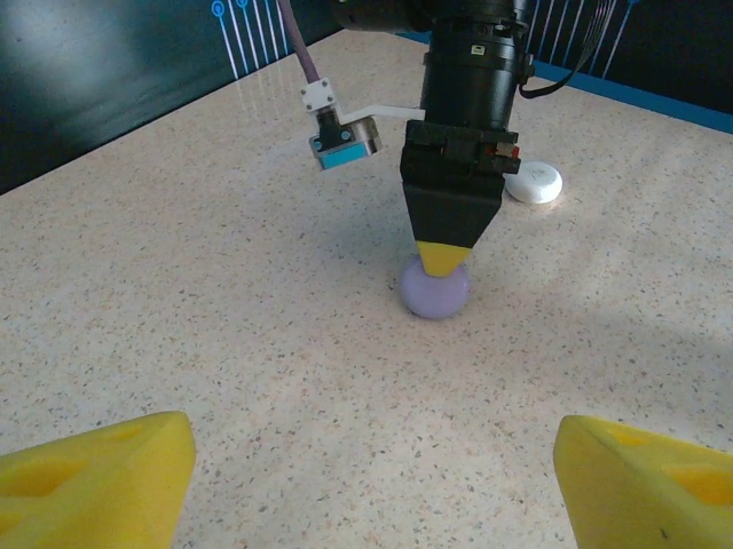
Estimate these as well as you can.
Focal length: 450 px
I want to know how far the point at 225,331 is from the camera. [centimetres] 32.8 cm
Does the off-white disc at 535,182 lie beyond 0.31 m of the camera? Yep
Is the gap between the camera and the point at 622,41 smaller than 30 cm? Nope
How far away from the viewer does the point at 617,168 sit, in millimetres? 438 mm
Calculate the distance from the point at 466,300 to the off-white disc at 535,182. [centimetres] 15.2 cm
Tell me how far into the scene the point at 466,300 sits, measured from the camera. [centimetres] 31.8 cm
